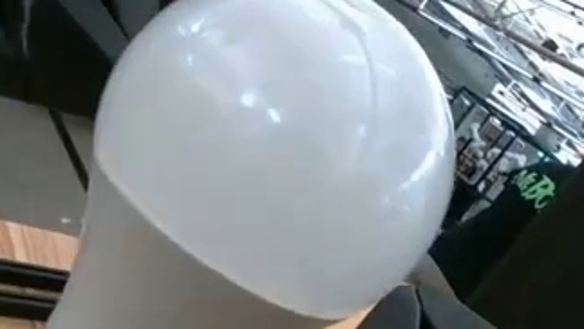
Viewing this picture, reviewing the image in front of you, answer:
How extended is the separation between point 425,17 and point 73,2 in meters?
5.591

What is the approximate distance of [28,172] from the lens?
270.0 centimetres

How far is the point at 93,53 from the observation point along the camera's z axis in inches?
5.42

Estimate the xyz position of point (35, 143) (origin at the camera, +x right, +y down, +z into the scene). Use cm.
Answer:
(-122.9, -9.4, 298.2)

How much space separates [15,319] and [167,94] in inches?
23.86

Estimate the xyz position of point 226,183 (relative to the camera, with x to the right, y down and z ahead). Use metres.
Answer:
(-0.012, 0.004, 0.109)

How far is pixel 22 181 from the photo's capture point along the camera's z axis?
2.621 meters

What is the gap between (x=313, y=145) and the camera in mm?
107

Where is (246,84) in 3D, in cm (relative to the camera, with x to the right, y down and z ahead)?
(-0.8, -1.4, 10.7)

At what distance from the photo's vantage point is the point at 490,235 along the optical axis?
79.58 inches

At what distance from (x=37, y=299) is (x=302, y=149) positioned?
0.632 m

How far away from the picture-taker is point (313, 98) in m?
0.107

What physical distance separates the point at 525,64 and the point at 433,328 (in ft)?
17.679

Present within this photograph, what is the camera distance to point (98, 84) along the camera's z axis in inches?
5.48

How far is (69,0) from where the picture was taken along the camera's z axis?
0.139 m

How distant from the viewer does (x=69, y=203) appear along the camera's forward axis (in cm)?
268.2
